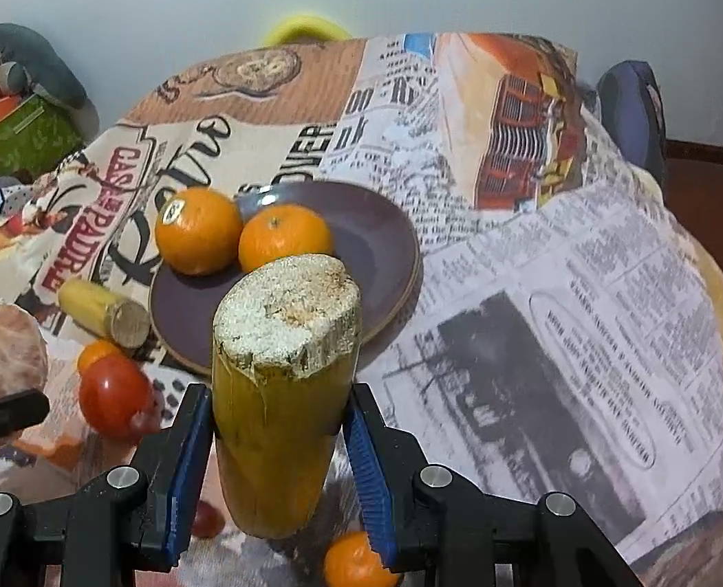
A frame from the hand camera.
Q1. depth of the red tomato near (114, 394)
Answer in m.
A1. 0.204

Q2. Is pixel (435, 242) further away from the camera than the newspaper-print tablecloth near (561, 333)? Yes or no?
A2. Yes

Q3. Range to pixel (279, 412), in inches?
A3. 3.6

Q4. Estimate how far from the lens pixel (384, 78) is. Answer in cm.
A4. 49.4

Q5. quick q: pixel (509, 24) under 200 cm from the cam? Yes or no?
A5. Yes

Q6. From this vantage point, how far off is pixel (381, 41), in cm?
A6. 56.9

